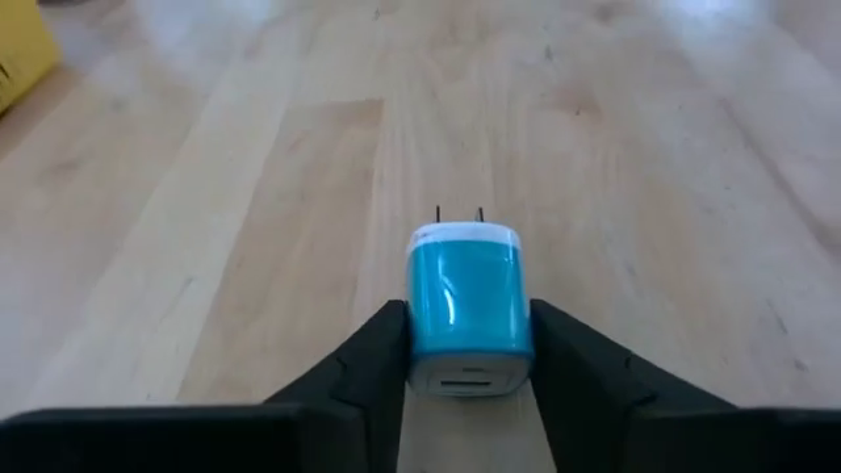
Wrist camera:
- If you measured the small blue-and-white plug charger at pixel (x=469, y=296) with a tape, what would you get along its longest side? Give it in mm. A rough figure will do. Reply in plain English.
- close to 42 millimetres
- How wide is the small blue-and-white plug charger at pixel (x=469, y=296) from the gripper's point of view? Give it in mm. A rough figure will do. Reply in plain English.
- It measures about 27 millimetres.
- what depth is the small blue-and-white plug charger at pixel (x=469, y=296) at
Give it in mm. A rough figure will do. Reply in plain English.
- Roughly 95 millimetres.
